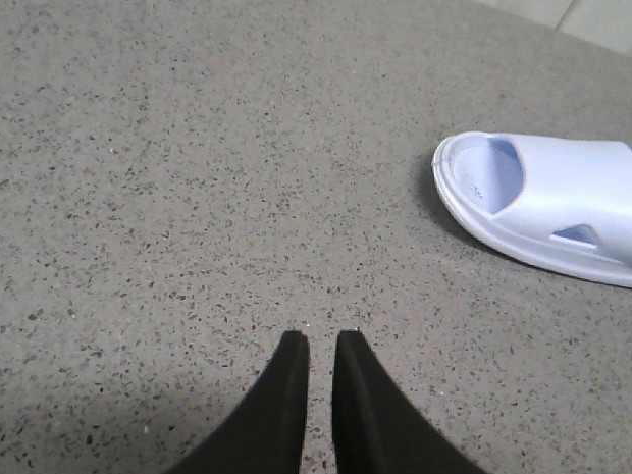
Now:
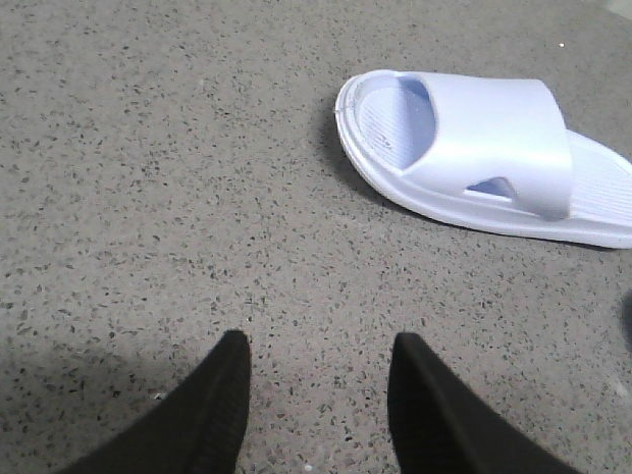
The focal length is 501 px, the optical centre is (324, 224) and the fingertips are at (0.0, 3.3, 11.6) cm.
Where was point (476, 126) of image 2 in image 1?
[561, 180]
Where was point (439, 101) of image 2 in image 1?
[527, 157]
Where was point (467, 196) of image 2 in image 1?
[553, 241]
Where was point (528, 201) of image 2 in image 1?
[613, 248]
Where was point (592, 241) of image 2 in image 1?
out of view
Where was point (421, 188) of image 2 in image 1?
[510, 231]
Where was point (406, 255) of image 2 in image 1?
[495, 290]
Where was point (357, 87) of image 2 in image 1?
[452, 145]
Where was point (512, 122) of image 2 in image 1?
[595, 177]
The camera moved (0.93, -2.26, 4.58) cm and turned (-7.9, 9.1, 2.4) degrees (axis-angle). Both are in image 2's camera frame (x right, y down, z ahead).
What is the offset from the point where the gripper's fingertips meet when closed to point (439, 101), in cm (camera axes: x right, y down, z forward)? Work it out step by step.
In image 1: (527, 157)
Lens distortion: small
With the camera's turn undone = (527, 157) rotated by (7.9, -9.1, -2.4) degrees = (439, 83)
Shift in y = 83 − 101 = -18 px
Pixels from centre = 83 − 224 = -141 px
Depth = (focal length × move down − pixels from centre × move ahead) / shift = (501 × (-2.26) − (-141) × 4.58) / (-18) = (-1132.26 − (-645.78)) / (-18) = -486.48 / (-18) = 27.0 cm
Right of the camera = (x − centre x) × depth / focal length = (439 − 324) × 27.0 / 501 = 6.2 cm
Down from the camera = (y − centre y) × depth / focal length = (101 − 224) × 27.0 / 501 = -6.6 cm
From the fingertips = (right, down, depth) − fingertips = (6.2, -6.6, 27.0) − (0.0, 3.3, 11.6) = (6.2, -9.9, 15.4) cm
Between the fingers? no
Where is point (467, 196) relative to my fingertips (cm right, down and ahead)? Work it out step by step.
In image 1: (553, 241)
Lens distortion: small
With the camera's turn undone = (553, 241) rotated by (7.9, -9.1, -2.4) degrees = (463, 165)
Shift in y = 165 − 196 = -31 px
Pixels from centre = 165 − 224 = -59 px
Depth = (focal length × move down − pixels from centre × move ahead) / shift = (501 × (-2.26) − (-59) × 4.58) / (-31) = (-1132.26 − (-270.22)) / (-31) = -862.04 / (-31) = 27.8 cm
Right of the camera = (x − centre x) × depth / focal length = (467 − 324) × 27.8 / 501 = 7.9 cm
Down from the camera = (y − centre y) × depth / focal length = (196 − 224) × 27.8 / 501 = -1.6 cm
From the fingertips = (right, down, depth) − fingertips = (7.9, -1.6, 27.8) − (0.0, 3.3, 11.6) = (7.9, -4.9, 16.2) cm
Between the fingers? no
